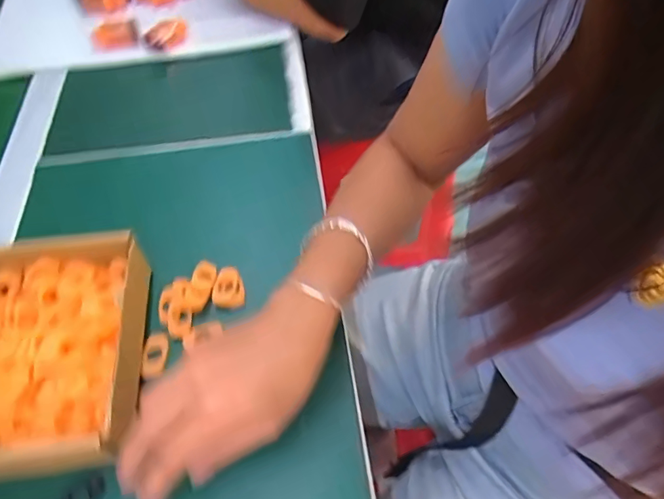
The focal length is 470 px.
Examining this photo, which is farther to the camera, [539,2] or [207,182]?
[207,182]

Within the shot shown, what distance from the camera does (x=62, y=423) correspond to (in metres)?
0.319

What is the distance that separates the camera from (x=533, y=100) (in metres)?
0.243

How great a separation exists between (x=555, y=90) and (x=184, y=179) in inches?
16.65

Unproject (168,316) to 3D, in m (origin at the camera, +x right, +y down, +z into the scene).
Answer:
(-0.133, 0.054, 0.385)

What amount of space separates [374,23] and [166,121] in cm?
32.7

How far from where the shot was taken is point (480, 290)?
0.929 ft

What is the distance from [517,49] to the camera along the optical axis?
0.245 m

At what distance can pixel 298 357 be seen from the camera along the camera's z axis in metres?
0.307

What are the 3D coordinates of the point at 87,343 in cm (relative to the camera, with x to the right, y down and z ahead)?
(-17.7, 6.8, 34.1)

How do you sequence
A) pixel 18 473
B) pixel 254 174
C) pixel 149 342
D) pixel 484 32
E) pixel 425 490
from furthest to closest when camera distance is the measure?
pixel 254 174, pixel 425 490, pixel 149 342, pixel 18 473, pixel 484 32

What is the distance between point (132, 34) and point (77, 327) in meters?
0.446

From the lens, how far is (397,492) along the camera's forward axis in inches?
20.08

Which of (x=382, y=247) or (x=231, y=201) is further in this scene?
(x=231, y=201)

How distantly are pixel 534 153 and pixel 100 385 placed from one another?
308 mm

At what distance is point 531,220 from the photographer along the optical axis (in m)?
0.252

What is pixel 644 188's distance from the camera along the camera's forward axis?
0.201 m

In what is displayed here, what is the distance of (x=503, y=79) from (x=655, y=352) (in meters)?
0.158

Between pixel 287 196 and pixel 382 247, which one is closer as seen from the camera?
pixel 382 247

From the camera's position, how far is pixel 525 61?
242 millimetres

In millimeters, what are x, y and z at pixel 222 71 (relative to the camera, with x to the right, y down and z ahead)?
(-149, -241, 639)

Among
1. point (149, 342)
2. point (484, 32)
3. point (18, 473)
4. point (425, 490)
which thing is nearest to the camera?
point (484, 32)

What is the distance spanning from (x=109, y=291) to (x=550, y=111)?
331 millimetres
